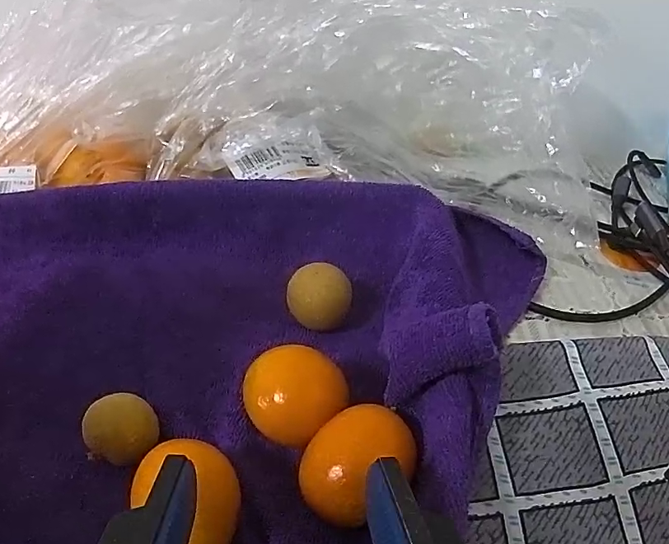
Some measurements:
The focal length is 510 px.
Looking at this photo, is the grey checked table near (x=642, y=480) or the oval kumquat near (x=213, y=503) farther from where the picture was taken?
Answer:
the grey checked table
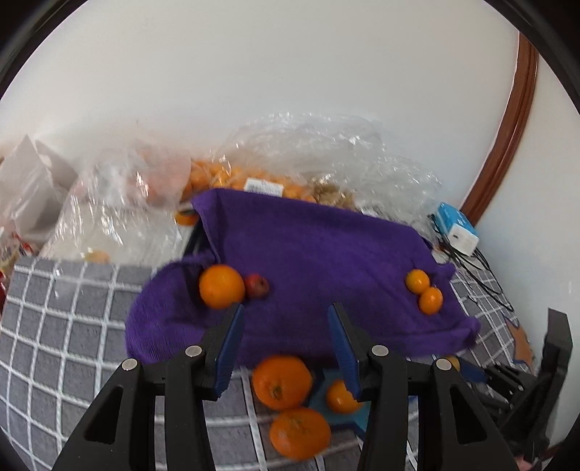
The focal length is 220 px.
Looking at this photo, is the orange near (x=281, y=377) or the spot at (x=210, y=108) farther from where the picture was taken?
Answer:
the spot at (x=210, y=108)
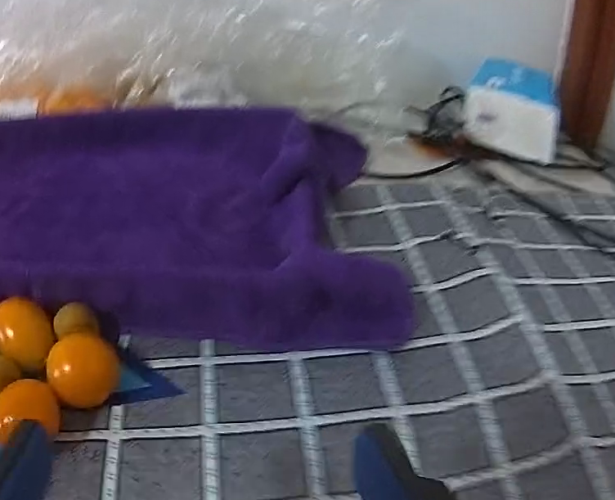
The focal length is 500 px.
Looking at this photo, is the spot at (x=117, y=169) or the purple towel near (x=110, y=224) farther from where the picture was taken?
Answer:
the spot at (x=117, y=169)
